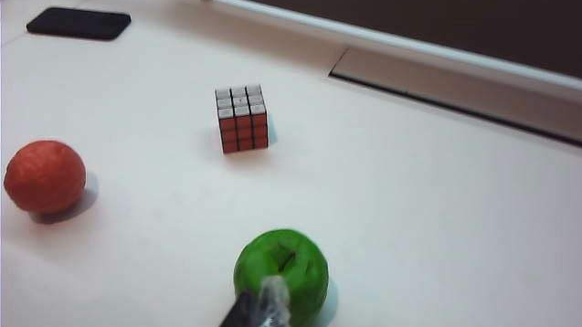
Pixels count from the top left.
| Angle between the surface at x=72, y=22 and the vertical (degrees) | 89 |
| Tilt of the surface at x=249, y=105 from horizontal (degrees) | 1 |
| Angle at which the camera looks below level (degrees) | 48 |
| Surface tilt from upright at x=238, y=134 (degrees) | 0 |
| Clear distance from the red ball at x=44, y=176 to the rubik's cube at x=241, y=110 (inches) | 5.8 |
